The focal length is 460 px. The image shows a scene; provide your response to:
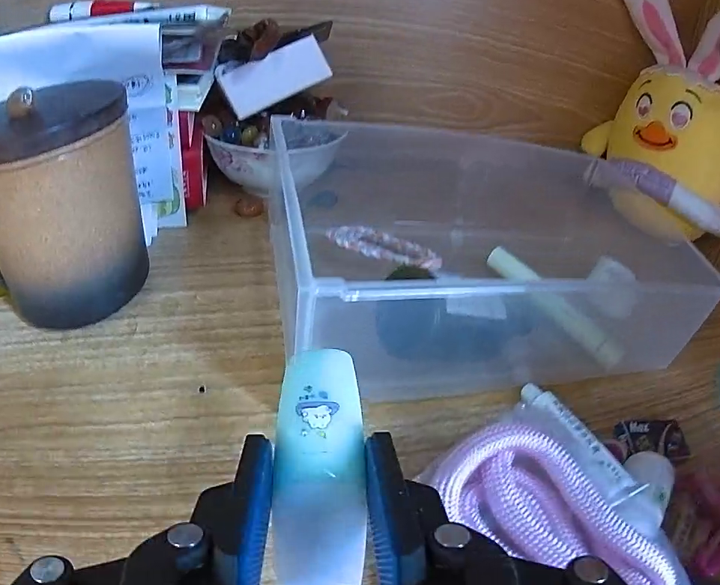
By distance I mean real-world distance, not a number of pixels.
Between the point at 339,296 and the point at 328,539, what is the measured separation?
7.7 centimetres

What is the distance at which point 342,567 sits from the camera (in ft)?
0.348

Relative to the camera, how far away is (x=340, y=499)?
0.345ft

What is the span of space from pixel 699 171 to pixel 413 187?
27.2cm

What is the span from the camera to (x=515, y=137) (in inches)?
17.44

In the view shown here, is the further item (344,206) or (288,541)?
(344,206)

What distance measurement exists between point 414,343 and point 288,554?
0.099m

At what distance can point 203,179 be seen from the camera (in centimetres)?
28.8

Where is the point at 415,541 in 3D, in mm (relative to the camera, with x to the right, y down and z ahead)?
(11, 45, 74)

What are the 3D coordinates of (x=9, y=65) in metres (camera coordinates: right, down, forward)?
(-0.180, -0.127, 0.168)

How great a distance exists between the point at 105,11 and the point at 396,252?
281 mm

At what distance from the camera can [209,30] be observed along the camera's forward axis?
0.241m

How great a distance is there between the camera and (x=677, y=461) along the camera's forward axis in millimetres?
200

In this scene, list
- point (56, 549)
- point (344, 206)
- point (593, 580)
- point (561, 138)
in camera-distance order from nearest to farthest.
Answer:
point (593, 580), point (56, 549), point (344, 206), point (561, 138)

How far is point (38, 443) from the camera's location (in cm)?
16.1

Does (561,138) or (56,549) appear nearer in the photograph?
(56,549)

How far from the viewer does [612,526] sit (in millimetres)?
131

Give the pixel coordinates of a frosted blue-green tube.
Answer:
(319,449)

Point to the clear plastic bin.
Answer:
(508, 329)
